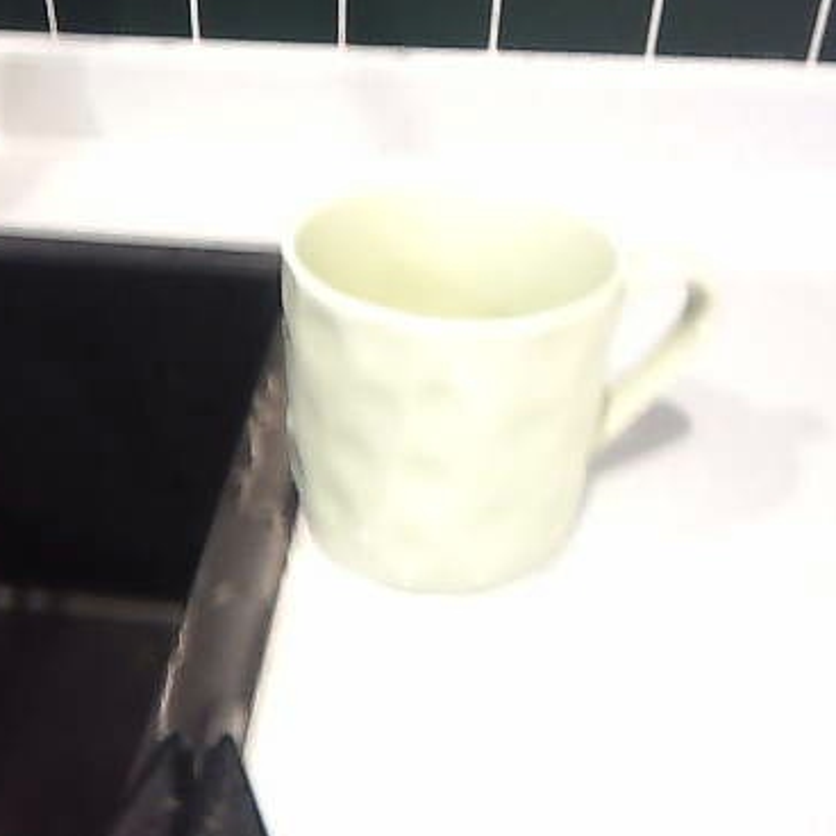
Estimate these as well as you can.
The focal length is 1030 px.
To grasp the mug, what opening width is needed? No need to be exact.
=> around 11 cm
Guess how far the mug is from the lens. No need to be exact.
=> around 27 cm
